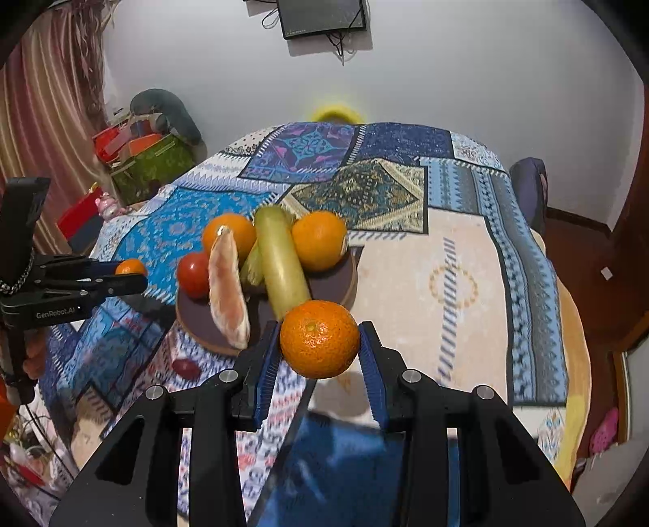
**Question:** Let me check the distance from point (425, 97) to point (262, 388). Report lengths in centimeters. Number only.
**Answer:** 132.2

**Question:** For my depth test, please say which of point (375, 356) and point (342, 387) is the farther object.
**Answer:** point (342, 387)

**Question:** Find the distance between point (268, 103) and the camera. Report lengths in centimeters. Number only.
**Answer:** 114.1

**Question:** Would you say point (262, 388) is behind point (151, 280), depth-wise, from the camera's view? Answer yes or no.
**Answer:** No.

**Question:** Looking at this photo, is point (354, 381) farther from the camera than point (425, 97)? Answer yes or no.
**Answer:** No.

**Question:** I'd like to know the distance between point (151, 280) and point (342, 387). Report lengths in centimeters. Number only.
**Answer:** 28.6

